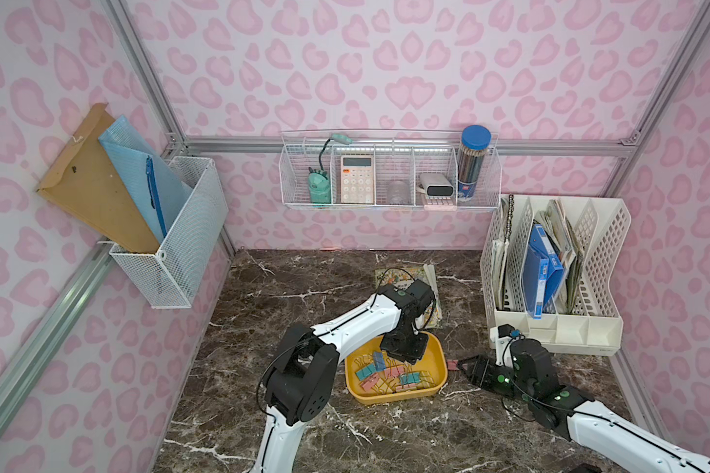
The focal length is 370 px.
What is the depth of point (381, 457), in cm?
82.0
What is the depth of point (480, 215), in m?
1.169
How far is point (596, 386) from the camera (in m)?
0.921
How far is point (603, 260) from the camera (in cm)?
104.8
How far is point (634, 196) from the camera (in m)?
1.009
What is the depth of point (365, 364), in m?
0.935
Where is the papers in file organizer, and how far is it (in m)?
(553, 221), 0.968 m
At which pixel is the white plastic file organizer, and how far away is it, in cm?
(548, 275), 88.5 cm
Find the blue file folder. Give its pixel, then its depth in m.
(542, 273), 0.883 m
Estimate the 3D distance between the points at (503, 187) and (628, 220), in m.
0.335
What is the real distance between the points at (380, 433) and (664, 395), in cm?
71.7
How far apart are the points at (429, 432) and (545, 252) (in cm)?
52.3
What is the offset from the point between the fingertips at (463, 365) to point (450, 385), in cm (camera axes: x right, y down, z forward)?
-1.7, 6.9, 7.6
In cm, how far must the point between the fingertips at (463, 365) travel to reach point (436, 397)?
12.0
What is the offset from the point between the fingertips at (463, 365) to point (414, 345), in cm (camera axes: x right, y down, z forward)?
-11.7, -5.1, -2.3
